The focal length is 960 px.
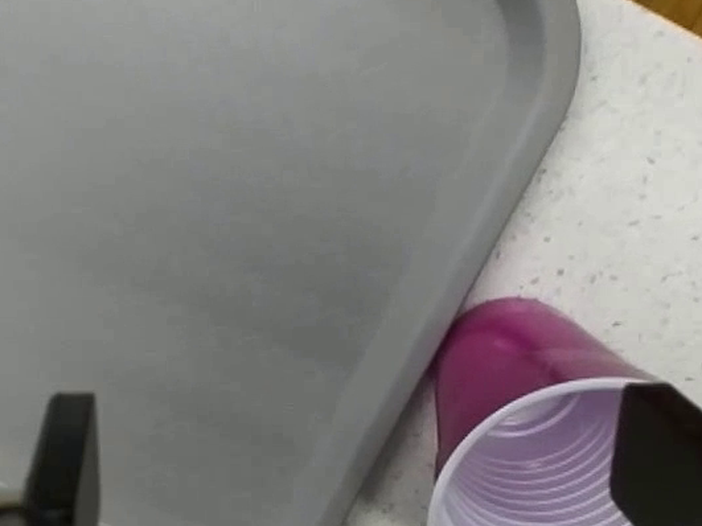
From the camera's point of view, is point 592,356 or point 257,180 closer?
point 592,356

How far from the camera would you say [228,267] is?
375 mm

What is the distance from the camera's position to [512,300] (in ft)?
1.25

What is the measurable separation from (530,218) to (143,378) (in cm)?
16.3

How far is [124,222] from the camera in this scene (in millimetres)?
367

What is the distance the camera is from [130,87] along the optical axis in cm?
35.2

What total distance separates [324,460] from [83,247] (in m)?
0.13

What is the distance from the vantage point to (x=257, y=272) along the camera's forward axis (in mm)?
376

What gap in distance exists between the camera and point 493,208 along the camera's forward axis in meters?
0.36

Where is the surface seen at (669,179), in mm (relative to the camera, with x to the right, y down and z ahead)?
(112, -30, 378)

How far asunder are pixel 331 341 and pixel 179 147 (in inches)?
3.83

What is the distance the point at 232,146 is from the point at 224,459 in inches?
5.22

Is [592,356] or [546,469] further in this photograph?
[546,469]

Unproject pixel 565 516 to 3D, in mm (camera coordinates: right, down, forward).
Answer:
(74, 91, 358)

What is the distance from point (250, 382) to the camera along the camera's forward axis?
390 mm

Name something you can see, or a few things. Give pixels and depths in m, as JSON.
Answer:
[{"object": "purple cup", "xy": [509, 356], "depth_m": 0.328}]

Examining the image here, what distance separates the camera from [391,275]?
0.38 m

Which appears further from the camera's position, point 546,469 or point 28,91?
point 546,469
